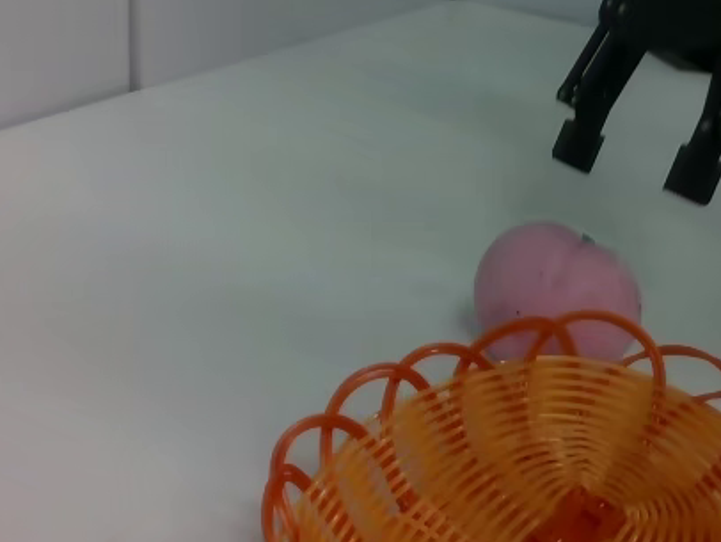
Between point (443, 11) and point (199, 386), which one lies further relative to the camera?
point (443, 11)

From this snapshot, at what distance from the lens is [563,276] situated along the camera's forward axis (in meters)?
0.381

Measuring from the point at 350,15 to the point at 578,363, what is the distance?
0.501 meters

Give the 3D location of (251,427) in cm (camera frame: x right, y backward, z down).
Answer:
(-3.6, -36.0, 5.1)

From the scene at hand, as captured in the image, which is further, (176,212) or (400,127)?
(400,127)

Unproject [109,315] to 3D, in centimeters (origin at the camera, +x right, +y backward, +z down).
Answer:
(-9.4, -41.6, 1.7)

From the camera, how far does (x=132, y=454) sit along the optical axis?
34.4 cm

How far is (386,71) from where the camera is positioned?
0.716 metres

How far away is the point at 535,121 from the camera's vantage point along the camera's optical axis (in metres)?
0.651

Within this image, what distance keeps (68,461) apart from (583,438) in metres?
0.159

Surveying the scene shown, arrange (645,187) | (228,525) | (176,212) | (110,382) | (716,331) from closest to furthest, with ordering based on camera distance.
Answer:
(228,525) → (110,382) → (716,331) → (176,212) → (645,187)

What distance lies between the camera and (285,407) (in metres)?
0.370

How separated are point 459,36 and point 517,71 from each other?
0.091 meters

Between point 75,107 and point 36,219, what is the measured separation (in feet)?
0.463

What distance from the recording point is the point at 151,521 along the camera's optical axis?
31.7 cm

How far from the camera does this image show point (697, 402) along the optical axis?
33.8 cm

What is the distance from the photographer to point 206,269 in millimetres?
455

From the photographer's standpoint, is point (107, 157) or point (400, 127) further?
point (400, 127)

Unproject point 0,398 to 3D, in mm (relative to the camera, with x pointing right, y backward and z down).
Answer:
(-117, -365, 42)

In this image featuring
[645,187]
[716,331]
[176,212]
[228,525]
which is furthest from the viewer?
[645,187]

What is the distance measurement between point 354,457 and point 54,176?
0.285 metres

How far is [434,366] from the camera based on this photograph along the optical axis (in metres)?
0.399

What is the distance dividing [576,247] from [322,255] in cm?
12.7
